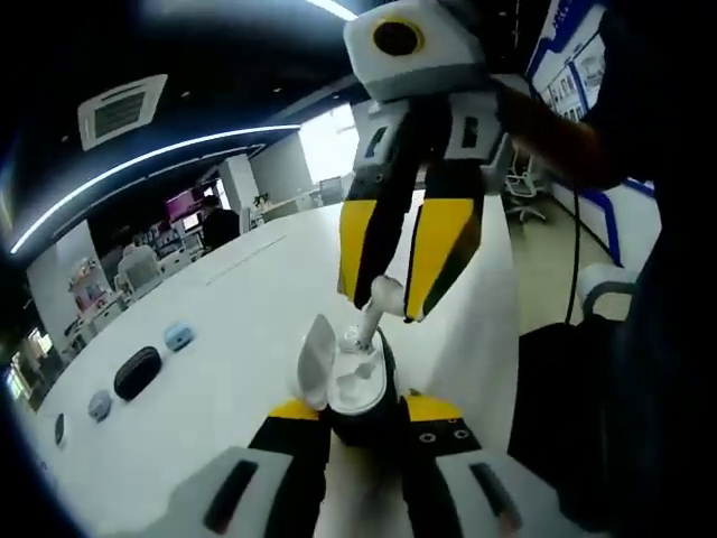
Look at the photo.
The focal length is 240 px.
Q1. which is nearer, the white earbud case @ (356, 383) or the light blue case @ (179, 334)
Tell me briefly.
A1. It's the white earbud case.

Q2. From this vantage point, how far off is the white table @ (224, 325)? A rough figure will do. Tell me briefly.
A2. Roughly 26 cm from the viewpoint.

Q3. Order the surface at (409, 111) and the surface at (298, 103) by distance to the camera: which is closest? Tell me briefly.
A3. The surface at (409, 111) is closer.

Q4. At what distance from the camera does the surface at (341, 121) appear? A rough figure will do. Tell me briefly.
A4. That's 439 cm.

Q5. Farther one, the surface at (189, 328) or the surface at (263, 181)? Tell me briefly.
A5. The surface at (263, 181), I'd say.

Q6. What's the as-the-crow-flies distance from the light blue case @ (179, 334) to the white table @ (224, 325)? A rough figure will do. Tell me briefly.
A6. The distance is about 7 cm.

